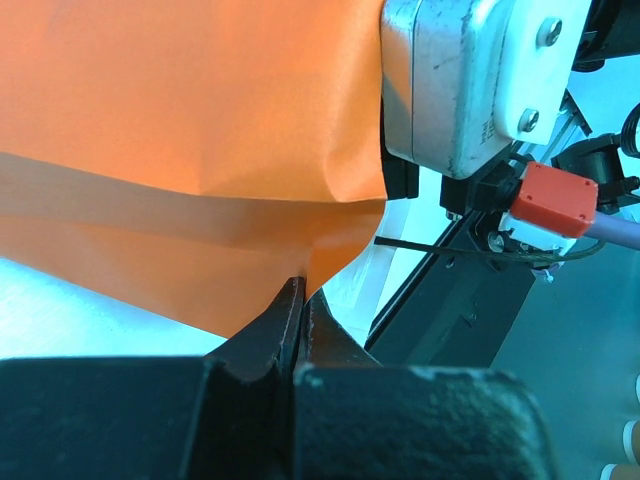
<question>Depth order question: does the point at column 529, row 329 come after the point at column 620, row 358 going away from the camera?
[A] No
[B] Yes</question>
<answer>A</answer>
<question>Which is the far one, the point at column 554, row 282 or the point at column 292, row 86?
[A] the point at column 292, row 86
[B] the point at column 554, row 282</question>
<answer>B</answer>
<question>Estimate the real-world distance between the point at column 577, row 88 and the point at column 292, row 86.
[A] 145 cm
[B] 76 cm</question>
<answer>B</answer>
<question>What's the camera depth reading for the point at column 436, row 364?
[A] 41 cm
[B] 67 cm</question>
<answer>A</answer>
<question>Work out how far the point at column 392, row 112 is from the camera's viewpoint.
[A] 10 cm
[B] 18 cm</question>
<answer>A</answer>
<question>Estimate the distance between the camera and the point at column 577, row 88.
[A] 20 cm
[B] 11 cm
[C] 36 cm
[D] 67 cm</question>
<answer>D</answer>
